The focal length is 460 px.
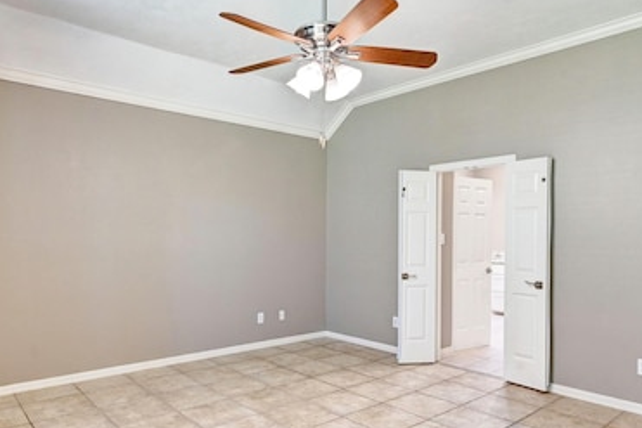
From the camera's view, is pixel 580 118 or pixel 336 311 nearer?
pixel 580 118

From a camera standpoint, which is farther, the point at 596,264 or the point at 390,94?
the point at 390,94

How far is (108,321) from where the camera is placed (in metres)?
4.35

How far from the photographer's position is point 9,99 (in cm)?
391

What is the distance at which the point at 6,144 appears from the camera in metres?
3.89

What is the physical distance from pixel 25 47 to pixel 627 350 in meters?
5.49

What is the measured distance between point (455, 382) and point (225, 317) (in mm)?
2565

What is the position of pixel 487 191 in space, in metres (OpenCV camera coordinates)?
(2.13, -0.27, 5.94)

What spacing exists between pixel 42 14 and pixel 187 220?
7.16 ft

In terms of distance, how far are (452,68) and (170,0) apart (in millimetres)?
2789

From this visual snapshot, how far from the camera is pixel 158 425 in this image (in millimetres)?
3268

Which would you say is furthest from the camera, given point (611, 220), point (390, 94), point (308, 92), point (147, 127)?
point (390, 94)

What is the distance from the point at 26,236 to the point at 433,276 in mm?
3957

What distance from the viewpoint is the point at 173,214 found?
4.83 m

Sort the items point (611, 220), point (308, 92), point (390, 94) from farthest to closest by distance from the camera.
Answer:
point (390, 94) > point (611, 220) > point (308, 92)

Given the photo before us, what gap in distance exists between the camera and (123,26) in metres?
4.05

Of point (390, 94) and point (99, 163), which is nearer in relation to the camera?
point (99, 163)

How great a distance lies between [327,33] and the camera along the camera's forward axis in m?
2.61

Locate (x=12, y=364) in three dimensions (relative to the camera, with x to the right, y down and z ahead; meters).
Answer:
(-2.64, 1.30, 3.84)

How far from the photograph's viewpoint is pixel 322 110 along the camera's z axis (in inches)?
239

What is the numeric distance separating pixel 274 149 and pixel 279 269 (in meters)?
1.47

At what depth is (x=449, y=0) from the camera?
3.54 m

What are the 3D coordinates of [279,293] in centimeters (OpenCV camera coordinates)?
(-52, 100, 567)
